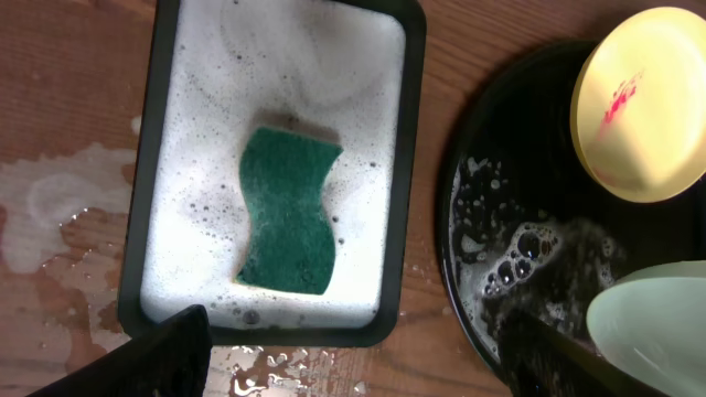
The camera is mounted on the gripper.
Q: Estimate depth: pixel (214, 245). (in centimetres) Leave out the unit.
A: 25.9
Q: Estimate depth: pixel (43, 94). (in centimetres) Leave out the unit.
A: 24.4
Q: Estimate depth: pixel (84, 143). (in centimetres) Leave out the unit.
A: 25.0
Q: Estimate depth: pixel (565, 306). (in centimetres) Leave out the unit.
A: 34.6
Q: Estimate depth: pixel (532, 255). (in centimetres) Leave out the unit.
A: 33.7
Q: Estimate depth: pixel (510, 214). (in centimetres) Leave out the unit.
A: 33.1
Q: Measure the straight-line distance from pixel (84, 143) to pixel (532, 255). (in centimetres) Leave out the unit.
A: 38.0
